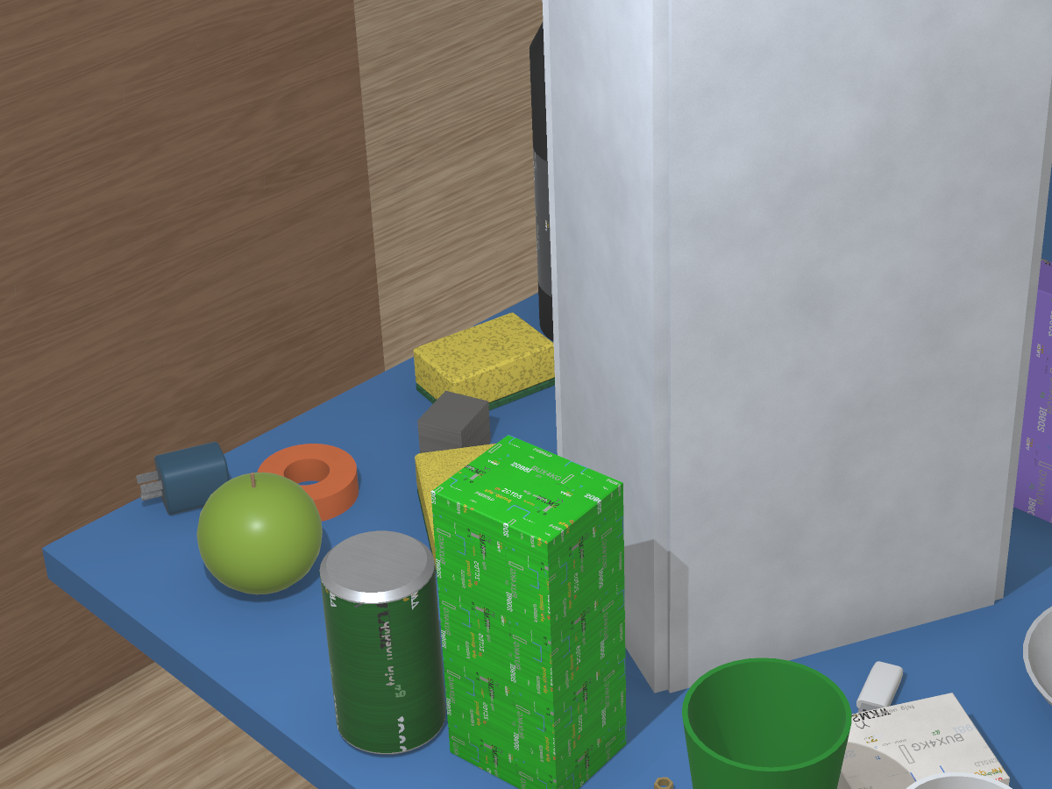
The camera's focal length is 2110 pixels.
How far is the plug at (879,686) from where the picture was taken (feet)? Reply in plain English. The estimated depth of the plug at (879,686) from the camera is 4.2 ft.
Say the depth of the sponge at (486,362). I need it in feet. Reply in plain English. The camera sees the sponge at (486,362) at a depth of 5.1 ft.
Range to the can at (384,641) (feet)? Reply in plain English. The can at (384,641) appears at a camera distance of 3.9 ft.
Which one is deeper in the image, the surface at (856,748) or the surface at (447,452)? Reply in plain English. For the surface at (447,452) versus the surface at (856,748), the deeper object is the surface at (447,452).
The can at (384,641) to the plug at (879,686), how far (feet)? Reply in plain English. Measured in 3D, the distance from the can at (384,641) to the plug at (879,686) is 1.0 ft.
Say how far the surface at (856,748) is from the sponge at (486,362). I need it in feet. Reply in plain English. The 3D distance between the surface at (856,748) and the sponge at (486,362) comes to 1.5 ft.
